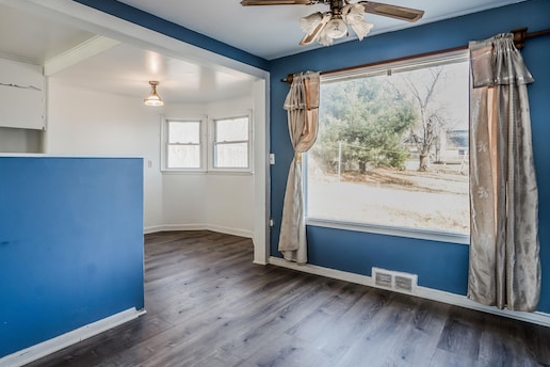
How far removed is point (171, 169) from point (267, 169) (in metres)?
2.82

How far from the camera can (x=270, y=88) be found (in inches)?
159

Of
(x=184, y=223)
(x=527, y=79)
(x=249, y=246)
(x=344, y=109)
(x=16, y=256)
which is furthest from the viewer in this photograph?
(x=184, y=223)

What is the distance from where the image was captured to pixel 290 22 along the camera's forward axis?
113 inches

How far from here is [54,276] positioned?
221cm

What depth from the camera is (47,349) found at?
214 cm

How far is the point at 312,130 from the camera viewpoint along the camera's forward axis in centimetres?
360

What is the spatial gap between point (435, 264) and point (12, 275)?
10.9ft

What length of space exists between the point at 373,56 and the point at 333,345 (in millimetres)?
2685

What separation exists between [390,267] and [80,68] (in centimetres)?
426

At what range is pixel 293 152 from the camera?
12.6ft

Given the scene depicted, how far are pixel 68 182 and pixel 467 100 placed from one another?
3.30 metres

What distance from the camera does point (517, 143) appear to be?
2.48 meters

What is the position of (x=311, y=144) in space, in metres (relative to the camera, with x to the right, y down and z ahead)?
(0.42, -0.45, 3.64)

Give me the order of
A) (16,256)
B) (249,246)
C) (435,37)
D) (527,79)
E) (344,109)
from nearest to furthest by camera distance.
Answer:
(16,256), (527,79), (435,37), (344,109), (249,246)

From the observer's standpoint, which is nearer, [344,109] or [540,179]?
[540,179]

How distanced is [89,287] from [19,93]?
3.08 m

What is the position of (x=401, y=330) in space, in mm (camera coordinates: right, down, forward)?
(959, 1112, 2478)

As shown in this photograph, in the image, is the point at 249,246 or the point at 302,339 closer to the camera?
the point at 302,339

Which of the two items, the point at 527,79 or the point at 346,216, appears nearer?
the point at 527,79

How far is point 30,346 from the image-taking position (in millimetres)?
2076

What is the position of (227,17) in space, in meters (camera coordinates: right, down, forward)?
(-0.42, -1.47, 2.75)

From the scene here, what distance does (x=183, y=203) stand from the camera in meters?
6.14
